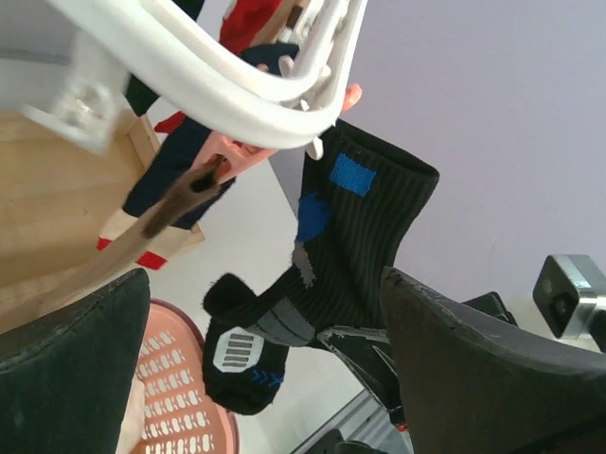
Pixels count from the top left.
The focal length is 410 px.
[request] The black sock at 357,236, relative to the gripper: left side or right side? Reply in plain English.
[reply] To line up with the black sock at 357,236, the gripper must shift right.
[request] Fingertips to the pink clip at 243,161, what's the distance? No need to be exact. Reply in plain English.
[reply] Straight-line range from the fingertips to the pink clip at 243,161: 0.05 m.
[request] Can you tell how far the black sock at 357,236 is from the camera? No need to be exact. Reply in plain English.
[reply] The z-distance from the camera to the black sock at 357,236 is 0.24 m.
